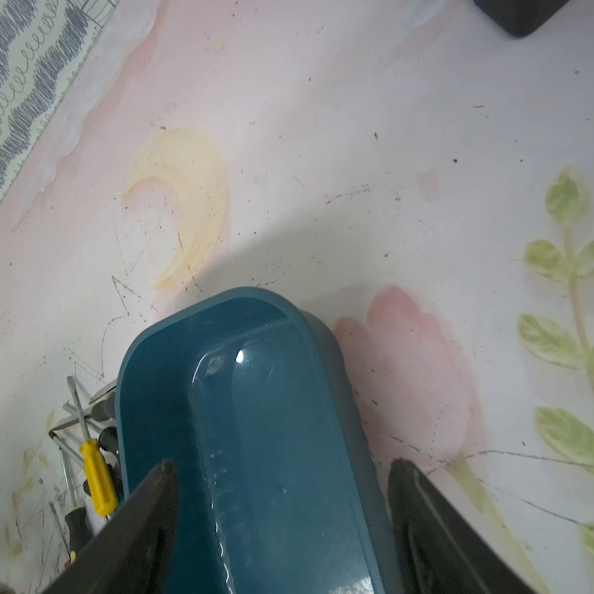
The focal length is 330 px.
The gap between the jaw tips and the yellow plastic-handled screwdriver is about 28.2 centimeters.
